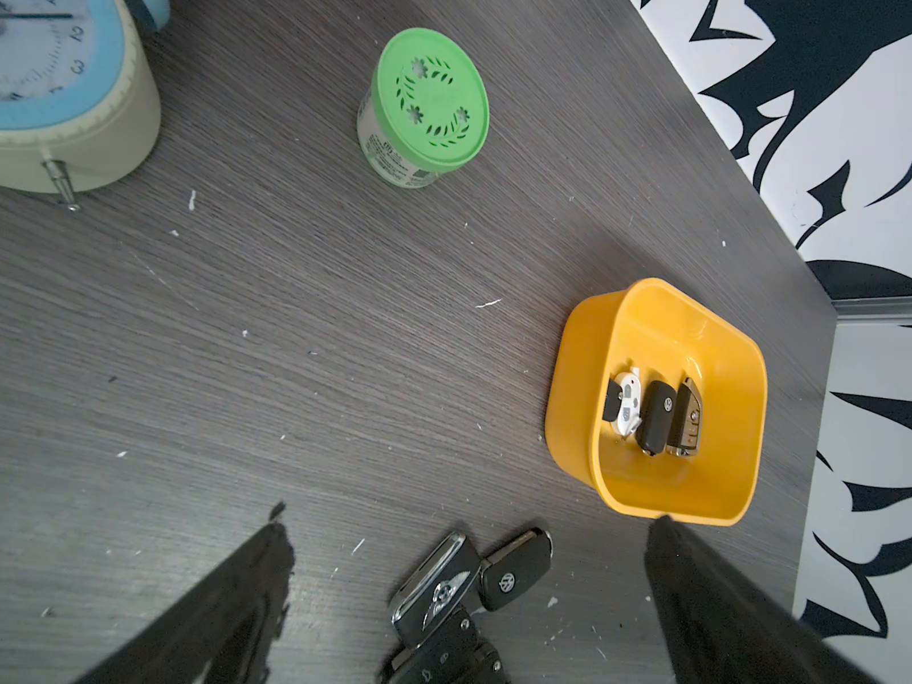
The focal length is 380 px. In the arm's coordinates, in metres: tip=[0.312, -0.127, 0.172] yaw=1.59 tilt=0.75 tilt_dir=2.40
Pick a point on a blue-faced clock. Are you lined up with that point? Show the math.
Blue-faced clock: at (22, 89)
Where the gripper would land if lowered straight down: (322, 432)
Error right in the picture ≈ -0.110 m
Error up in the picture ≈ 0.126 m
Picture right, in the arm's axes = (cos(yaw), sin(yaw)) = (cos(1.59), sin(1.59)) = (-0.019, 1.000)
Picture up, in the arm's axes = (-sin(yaw), cos(yaw)) = (-1.000, -0.019)
Move = error right · picture right + error up · picture up = -0.110 · (-0.019, 1.000) + 0.126 · (-1.000, -0.019) = (-0.124, -0.112) m
New position = tip + move = (0.312, -0.127) + (-0.124, -0.112) = (0.188, -0.239) m
Distance to move = √((-0.124)² + (-0.112)²) = 0.167 m
Lined up (within 0.02 m)? 0.167 ≥ 0.02, so no
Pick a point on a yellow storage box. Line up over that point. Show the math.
Yellow storage box: at (571, 378)
Where the gripper would land if lowered straight down: (322, 432)
Error right in the picture ≈ 0.173 m
Error up in the picture ≈ 0.025 m
Picture right, in the arm's axes = (cos(yaw), sin(yaw)) = (cos(1.59), sin(1.59)) = (-0.019, 1.000)
Picture up, in the arm's axes = (-sin(yaw), cos(yaw)) = (-1.000, -0.019)
Move = error right · picture right + error up · picture up = 0.173 · (-0.019, 1.000) + 0.025 · (-1.000, -0.019) = (-0.028, 0.173) m
New position = tip + move = (0.312, -0.127) + (-0.028, 0.173) = (0.284, 0.046) m
Distance to move = √((-0.028)² + 0.173²) = 0.175 m
Lined up before moving (within 0.02 m)? 0.175 ≥ 0.02, so no
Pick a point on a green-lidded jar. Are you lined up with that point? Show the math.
Green-lidded jar: at (423, 113)
Where the gripper would land if lowered straight down: (322, 432)
Error right in the picture ≈ 0.037 m
Error up in the picture ≈ 0.165 m
Picture right, in the arm's axes = (cos(yaw), sin(yaw)) = (cos(1.59), sin(1.59)) = (-0.019, 1.000)
Picture up, in the arm's axes = (-sin(yaw), cos(yaw)) = (-1.000, -0.019)
Move = error right · picture right + error up · picture up = 0.037 · (-0.019, 1.000) + 0.165 · (-1.000, -0.019) = (-0.166, 0.034) m
New position = tip + move = (0.312, -0.127) + (-0.166, 0.034) = (0.146, -0.093) m
Distance to move = √((-0.166)² + 0.034²) = 0.169 m
Lined up (within 0.02 m)? 0.169 ≥ 0.02, so no
